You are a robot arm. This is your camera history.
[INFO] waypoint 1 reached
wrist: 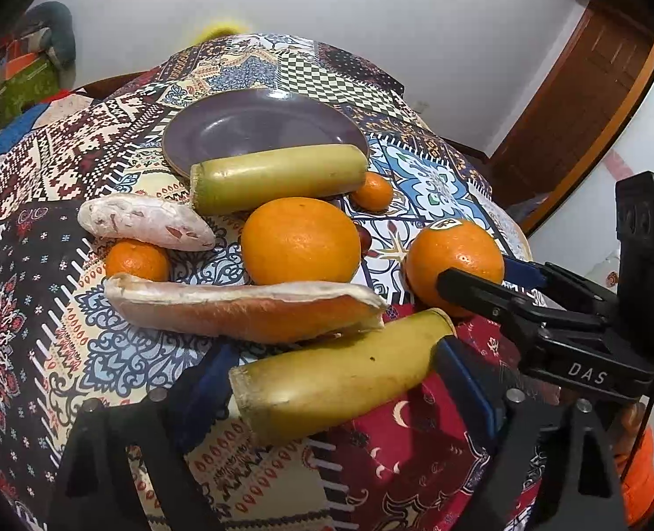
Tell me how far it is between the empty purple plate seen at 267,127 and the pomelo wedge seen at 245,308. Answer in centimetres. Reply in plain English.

22.7 cm

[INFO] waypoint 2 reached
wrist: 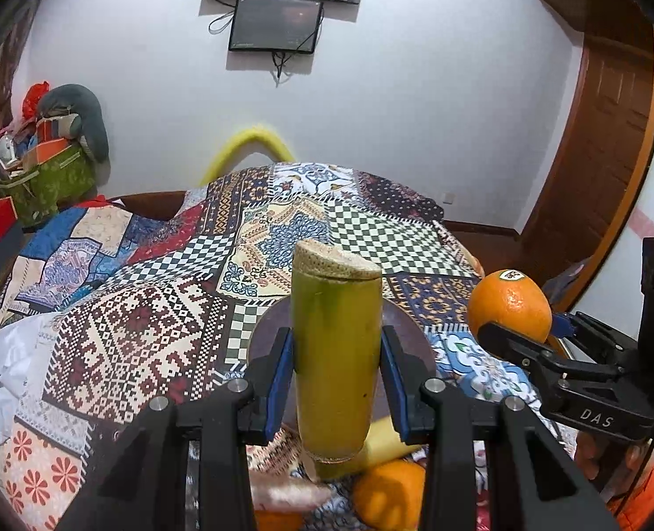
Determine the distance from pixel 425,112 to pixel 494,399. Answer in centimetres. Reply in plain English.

That's roughly 148.3 cm.

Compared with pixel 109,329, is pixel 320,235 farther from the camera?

Yes

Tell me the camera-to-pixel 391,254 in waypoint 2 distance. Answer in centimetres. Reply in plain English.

Around 45.1 cm.

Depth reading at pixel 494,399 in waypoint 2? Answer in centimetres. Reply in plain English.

23.6 cm or so.

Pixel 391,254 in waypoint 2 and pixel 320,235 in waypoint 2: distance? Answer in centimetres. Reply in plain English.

12.5 cm or so.

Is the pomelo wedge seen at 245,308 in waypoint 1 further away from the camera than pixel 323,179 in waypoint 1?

No

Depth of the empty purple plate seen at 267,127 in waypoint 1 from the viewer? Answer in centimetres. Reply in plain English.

Roughly 24.9 cm from the viewpoint.

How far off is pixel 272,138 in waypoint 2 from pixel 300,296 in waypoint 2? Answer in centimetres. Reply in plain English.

The distance is about 134.7 cm.

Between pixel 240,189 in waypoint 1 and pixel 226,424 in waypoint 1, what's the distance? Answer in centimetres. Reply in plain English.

The distance is about 11.6 cm.

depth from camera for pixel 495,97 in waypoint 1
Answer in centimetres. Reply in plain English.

143.7 cm.

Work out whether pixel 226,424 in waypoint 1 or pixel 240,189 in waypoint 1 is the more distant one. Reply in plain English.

Pixel 240,189 in waypoint 1 lies farther out.

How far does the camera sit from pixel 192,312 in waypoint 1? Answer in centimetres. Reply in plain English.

Around 8.9 cm.

